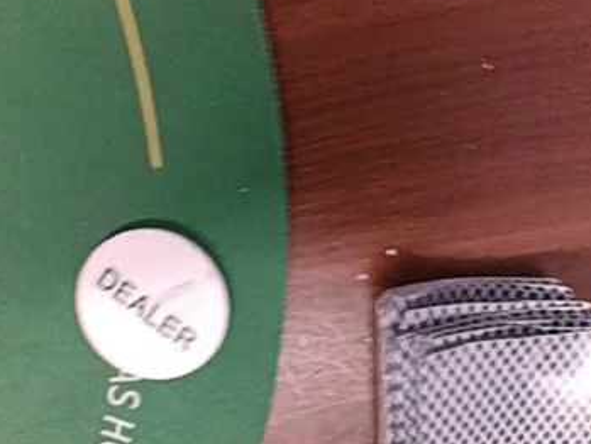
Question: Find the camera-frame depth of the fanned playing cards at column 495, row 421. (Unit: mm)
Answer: around 155 millimetres

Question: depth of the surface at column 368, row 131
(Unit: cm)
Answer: around 16.4 centimetres

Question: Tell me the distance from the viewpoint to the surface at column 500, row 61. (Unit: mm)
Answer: around 160 millimetres

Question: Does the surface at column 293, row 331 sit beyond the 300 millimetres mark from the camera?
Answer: no

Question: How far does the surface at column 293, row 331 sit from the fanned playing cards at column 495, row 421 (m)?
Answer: around 0.067 metres

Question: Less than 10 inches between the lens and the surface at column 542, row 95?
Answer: yes

